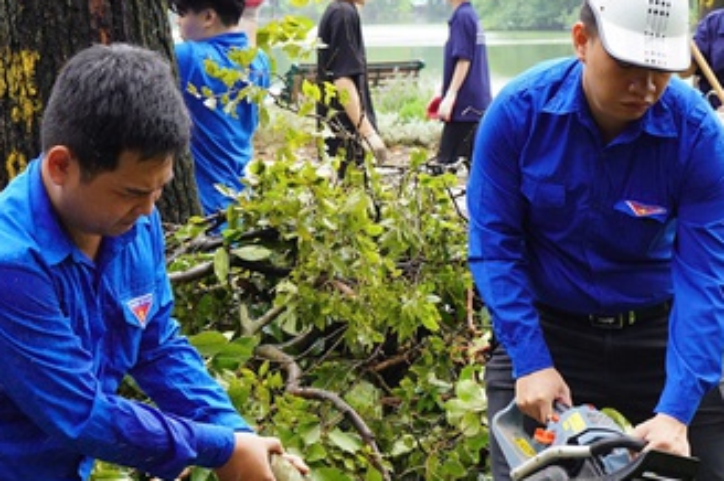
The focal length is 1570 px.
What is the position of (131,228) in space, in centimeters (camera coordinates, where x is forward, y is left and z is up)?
(296, 43, 2)

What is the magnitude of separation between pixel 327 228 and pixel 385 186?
53 centimetres

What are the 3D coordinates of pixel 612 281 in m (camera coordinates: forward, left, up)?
(3.81, -0.61, -0.10)

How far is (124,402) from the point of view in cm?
290

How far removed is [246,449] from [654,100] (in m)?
1.26

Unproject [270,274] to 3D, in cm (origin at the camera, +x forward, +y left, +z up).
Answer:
(512, 30, -11)

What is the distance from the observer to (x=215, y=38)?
6087mm

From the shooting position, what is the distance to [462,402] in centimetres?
446

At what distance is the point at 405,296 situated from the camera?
4.88 m

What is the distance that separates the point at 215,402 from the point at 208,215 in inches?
103

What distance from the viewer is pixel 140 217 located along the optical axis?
286 cm

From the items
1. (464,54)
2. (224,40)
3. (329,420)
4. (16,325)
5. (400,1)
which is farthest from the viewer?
(400,1)

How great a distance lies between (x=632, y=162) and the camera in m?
3.70

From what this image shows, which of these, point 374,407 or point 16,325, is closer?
point 16,325

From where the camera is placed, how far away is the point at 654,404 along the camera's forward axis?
391 centimetres

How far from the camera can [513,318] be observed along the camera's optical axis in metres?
3.69

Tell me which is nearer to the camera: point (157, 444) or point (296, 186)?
point (157, 444)

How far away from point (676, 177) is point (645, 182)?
74 mm

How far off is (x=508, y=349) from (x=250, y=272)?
1583mm

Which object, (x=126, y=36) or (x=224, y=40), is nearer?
(x=126, y=36)

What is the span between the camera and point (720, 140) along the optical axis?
12.2 feet

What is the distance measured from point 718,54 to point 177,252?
13.8ft

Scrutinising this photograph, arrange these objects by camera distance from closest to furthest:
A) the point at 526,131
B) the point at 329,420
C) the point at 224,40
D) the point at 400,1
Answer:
the point at 526,131, the point at 329,420, the point at 224,40, the point at 400,1
